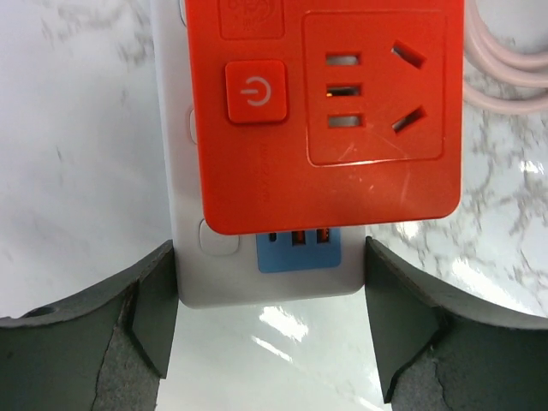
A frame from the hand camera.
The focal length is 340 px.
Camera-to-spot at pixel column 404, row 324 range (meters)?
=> 0.099
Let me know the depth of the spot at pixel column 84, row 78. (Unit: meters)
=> 0.144
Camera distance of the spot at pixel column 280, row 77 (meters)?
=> 0.091
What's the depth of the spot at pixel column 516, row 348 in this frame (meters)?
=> 0.053
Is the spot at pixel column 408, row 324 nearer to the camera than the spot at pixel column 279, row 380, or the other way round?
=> spot at pixel column 408, row 324
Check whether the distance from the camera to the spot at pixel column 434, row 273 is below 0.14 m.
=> nope
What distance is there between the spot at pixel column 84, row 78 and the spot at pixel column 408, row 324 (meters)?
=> 0.158
